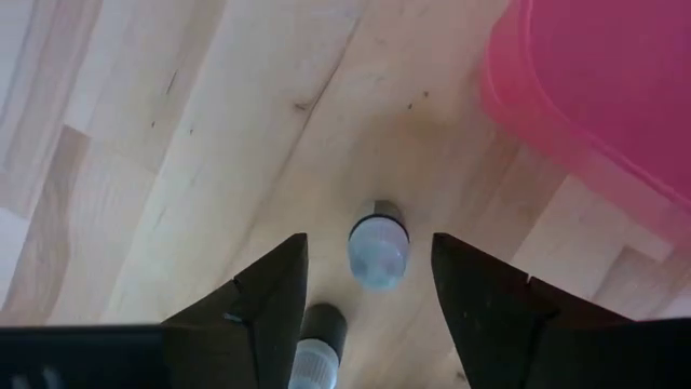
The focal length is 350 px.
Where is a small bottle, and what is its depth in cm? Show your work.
Position in the image: (378, 241)
Edges: (349, 245), (408, 245)
Size in pixels = 408 - 349 = 59 px
True size ≈ 1.6 cm
Distance from the camera = focal length * true size / size in pixels = 350 * 1.6 / 59 = 9.5 cm
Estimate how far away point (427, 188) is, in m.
0.126
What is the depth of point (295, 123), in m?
0.128
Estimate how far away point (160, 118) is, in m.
0.134
